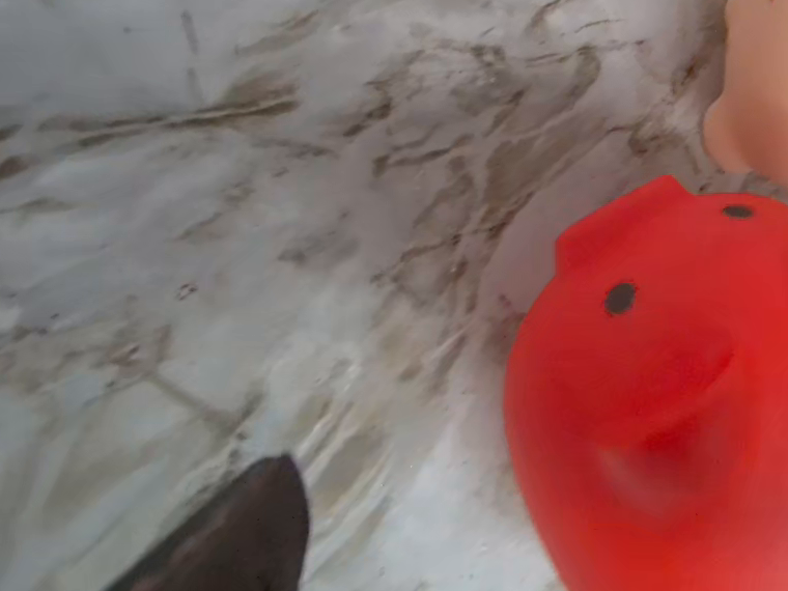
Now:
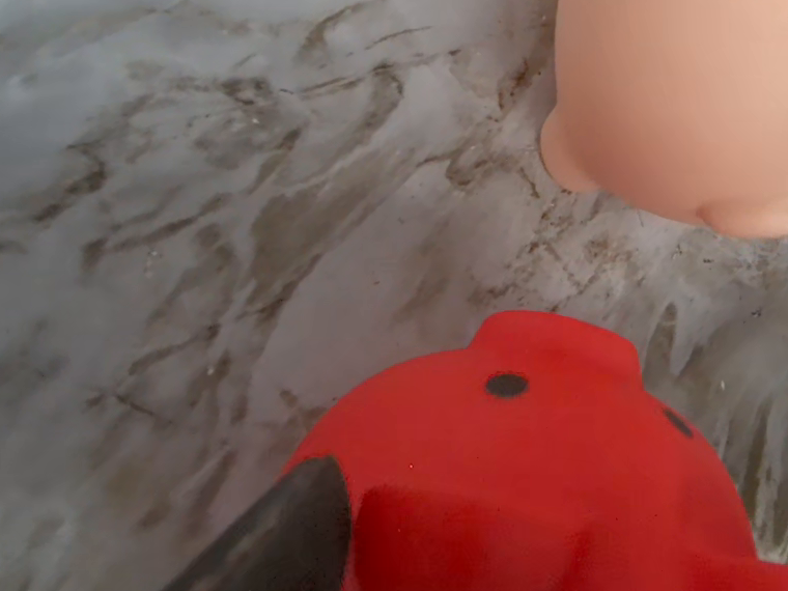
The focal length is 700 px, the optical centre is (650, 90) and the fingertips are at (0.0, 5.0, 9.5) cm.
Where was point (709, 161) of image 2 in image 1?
out of view
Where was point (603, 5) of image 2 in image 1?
[784, 14]
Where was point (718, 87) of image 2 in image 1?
out of view
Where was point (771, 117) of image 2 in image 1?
out of view
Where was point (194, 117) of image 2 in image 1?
[451, 71]
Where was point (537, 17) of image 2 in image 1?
[706, 20]
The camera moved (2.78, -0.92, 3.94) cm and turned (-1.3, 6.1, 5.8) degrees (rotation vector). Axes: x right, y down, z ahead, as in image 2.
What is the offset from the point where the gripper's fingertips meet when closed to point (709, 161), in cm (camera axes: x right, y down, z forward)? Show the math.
Same point in image 1: out of view, so can't triangulate
Depth by eye ≈ 17.0 cm
Right of the camera = (x - centre x) × depth / focal length = (709 - 650) × 17.0 / 700 = 1.4 cm
Down from the camera = (y - centre y) × depth / focal length = (161 - 90) × 17.0 / 700 = 1.7 cm
Offset = (right, down, depth) - fingertips = (1.4, 1.7, 17.0) - (0.0, 5.0, 9.5) = (1.4, -3.3, 7.5) cm
Between the fingers? no
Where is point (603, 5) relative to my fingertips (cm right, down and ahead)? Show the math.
Same point in image 1: (784, 14)
Lens distortion: small
Without the rotation = (784, 14) rotated by (1.3, -6.1, -5.8) degrees = (699, -10)
Shift in x = 699 - 603 = 96 px
Pixels from centre = 699 - 650 = 49 px
Depth = (focal length × move right - pixels from centre × move ahead) / shift = (700 × 2.78 - 49 × 3.94) / 96 = (1946 - 193.06) / 96 = 1752.94 / 96 = 18.3 cm
Right of the camera = (x - centre x) × depth / focal length = (603 - 650) × 18.3 / 700 = -1.2 cm
Down from the camera = (y - centre y) × depth / focal length = (5 - 90) × 18.3 / 700 = -2.2 cm
Offset = (right, down, depth) - fingertips = (-1.2, -2.2, 18.3) - (0.0, 5.0, 9.5) = (-1.2, -7.2, 8.8) cm
Between the fingers? no
